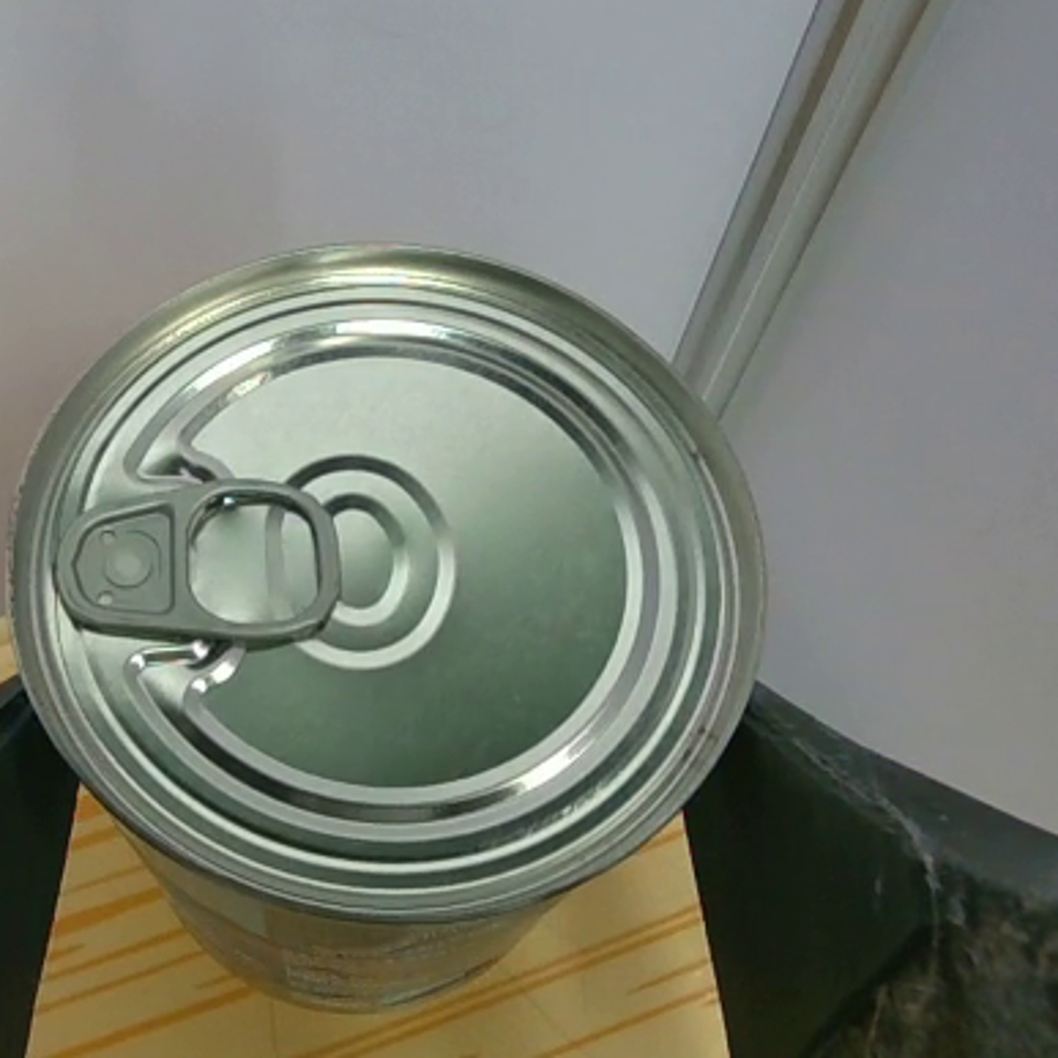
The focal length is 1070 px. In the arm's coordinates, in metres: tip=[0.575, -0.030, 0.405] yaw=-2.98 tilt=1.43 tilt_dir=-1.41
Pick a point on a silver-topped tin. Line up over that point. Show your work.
Silver-topped tin: at (392, 575)
Going straight down, the gripper lands at: (382, 673)
Offset right in the picture ≈ 0.000 m
Offset up in the picture ≈ -0.007 m (measured parallel to the ground, though from here the point appears above the landing spot)
Picture right, in the arm's axes = (cos(yaw), sin(yaw)) = (cos(-2.98), sin(-2.98)) = (-0.987, -0.161)
Picture up, in the arm's axes = (-sin(yaw), cos(yaw)) = (0.161, -0.987)
Move = offset right * picture right + offset up * picture up = 0.000 * (-0.987, -0.161) + (-0.007) * (0.161, -0.987) = (-0.001, 0.007) m
Target = tip + move = (0.575, -0.030) + (-0.001, 0.007) = (0.574, -0.023) m
Length of the move = sqrt((-0.001)^2 + 0.007^2) = 0.007 m
Already lined up (within 0.02 m)? 0.007 < 0.02, so yes
